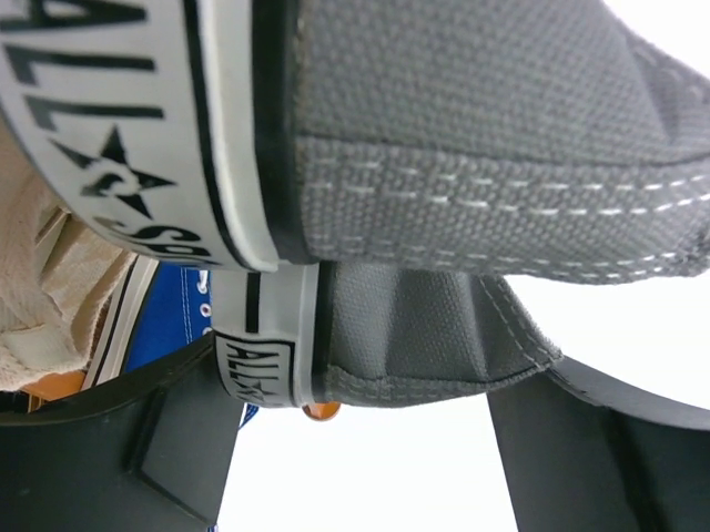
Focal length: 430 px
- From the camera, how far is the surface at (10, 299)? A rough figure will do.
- 107 mm.
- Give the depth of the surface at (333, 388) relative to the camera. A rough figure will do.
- 97 mm.
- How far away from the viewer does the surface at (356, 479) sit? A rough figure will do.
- 589 mm.
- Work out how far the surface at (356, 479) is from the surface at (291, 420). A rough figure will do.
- 122 mm.
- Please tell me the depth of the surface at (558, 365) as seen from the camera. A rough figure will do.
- 93 mm.
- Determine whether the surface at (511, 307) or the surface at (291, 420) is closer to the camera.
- The surface at (511, 307).
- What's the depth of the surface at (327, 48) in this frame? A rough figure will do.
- 44 mm.
